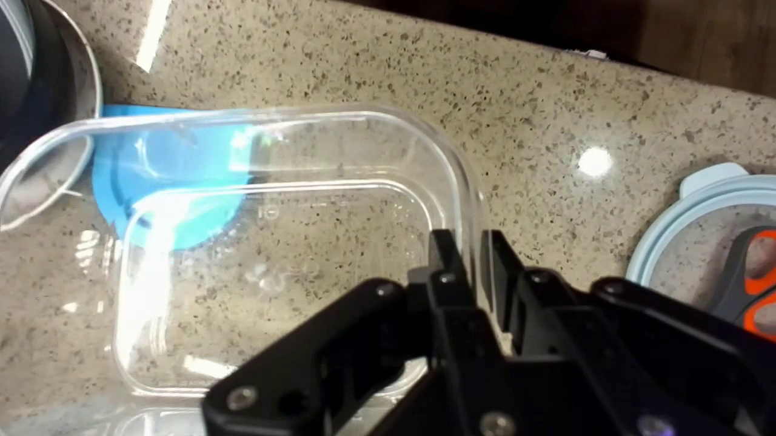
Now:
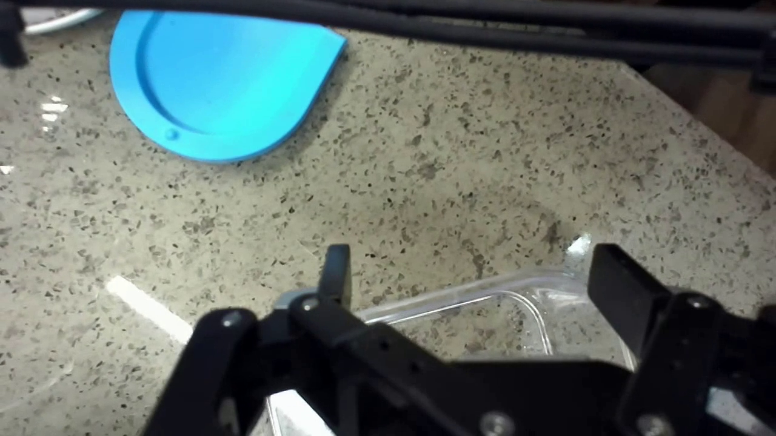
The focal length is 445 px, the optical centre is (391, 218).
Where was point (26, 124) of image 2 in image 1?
[63, 272]
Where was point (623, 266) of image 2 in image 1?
on the gripper
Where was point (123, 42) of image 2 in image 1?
[103, 188]
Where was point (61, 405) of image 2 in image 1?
out of view
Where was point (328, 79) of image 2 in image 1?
[257, 149]
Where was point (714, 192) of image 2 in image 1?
[592, 107]
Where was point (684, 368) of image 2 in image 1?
on the gripper
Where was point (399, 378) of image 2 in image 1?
on the gripper
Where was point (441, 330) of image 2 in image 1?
hidden
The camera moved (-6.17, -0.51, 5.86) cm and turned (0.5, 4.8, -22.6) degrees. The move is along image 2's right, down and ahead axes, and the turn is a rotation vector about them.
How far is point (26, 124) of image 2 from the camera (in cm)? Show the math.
Same point in image 1: (63, 272)
Lens distortion: small
Without the rotation = (63, 272) rotated by (-0.5, -4.8, 22.6) degrees = (6, 133)
Parallax in x = 6 - 26 = -20 px
Pixels from centre = 6 - 391 = -385 px
Depth = (focal length * move right - pixels from centre * move ahead) / parallax = (445 * (-6.17) - (-385) * 5.86) / (-20) = (-2745.65 - (-2256.1)) / (-20) = -489.55 / (-20) = 24.5 cm
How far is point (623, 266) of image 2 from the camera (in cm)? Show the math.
Same point in image 1: it moves with the camera, so can't triangulate
Depth ~ 14.0 cm
